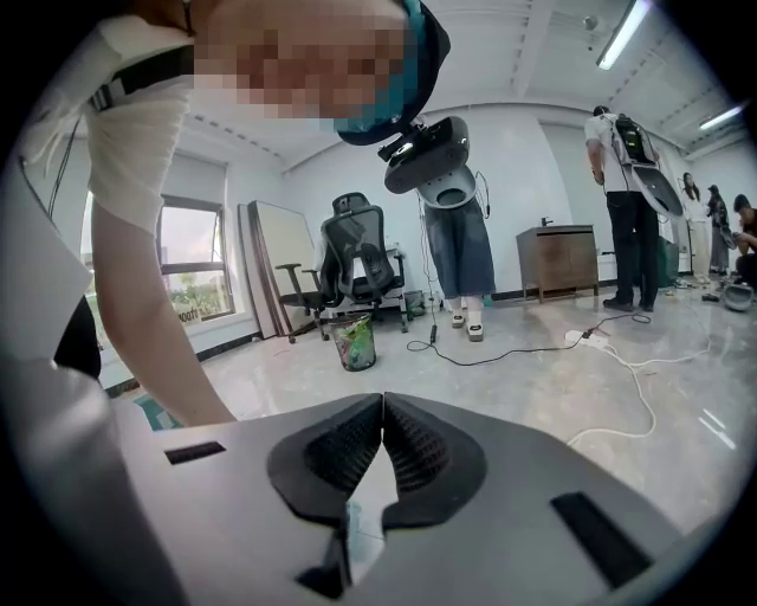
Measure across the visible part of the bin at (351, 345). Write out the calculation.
Actual size: about 21.5 cm
Edges: (334, 344), (373, 340)
Apparent size = sqrt((373 - 334)^2 + (344 - 340)^2) = 39 px
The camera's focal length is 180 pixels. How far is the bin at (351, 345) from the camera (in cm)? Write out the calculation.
Depth = focal length * actual size / apparent size = 180 * 21.5 / 39 = 99.2 cm
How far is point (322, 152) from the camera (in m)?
2.463
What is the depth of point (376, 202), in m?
2.371
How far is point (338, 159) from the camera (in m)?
2.409
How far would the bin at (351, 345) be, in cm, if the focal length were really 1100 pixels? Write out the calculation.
Depth = focal length * actual size / apparent size = 1100 * 21.5 / 39 = 606.4 cm
